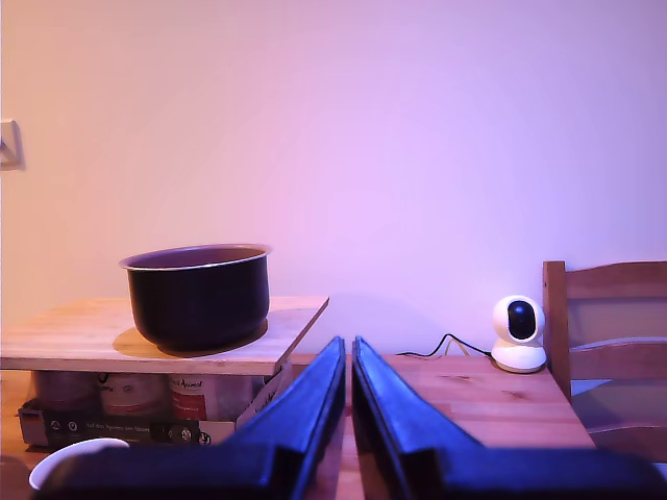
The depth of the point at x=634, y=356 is 32.2 inches.
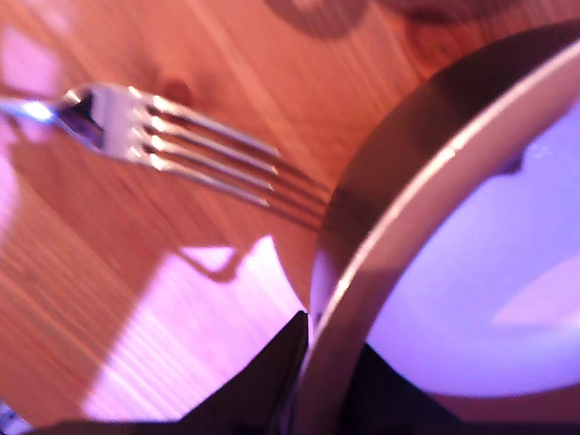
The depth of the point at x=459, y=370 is 8.2 inches.
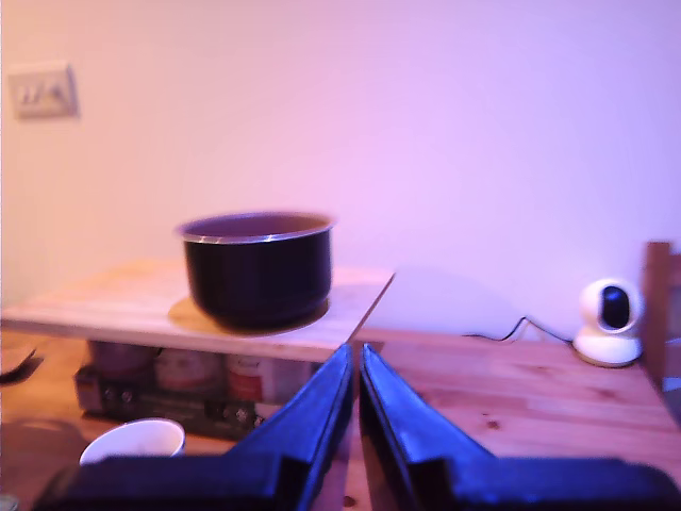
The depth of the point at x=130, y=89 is 34.4 inches.
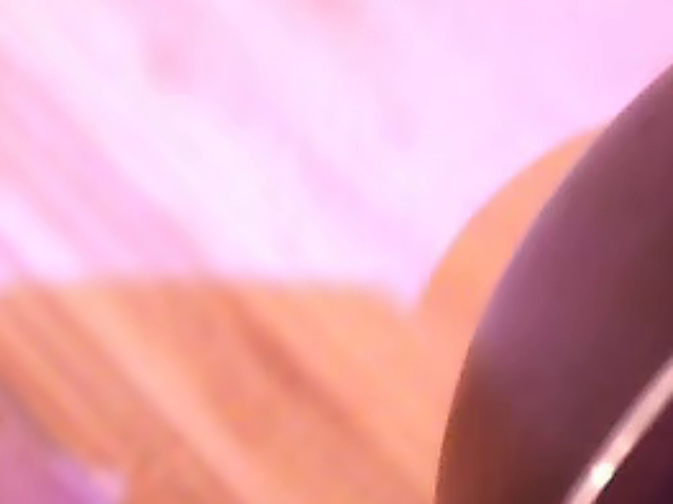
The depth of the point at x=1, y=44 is 11.4 inches.
